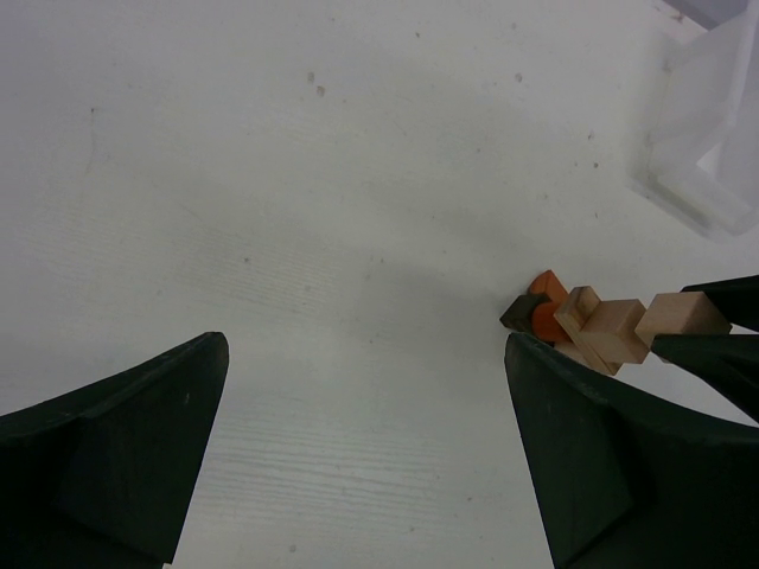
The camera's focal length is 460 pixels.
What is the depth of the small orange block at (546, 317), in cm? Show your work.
Physical size ≈ 3.0 cm
Endpoints: (542, 303), (554, 342)
Apparent size = √((554 - 542)² + (342 - 303)²) = 41 px
Distance from the camera = focal length × physical size / apparent size = 460 × 3.0 / 41 = 33.7 cm
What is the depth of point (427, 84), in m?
0.363
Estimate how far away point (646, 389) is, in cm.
44.1
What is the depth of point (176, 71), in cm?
29.2
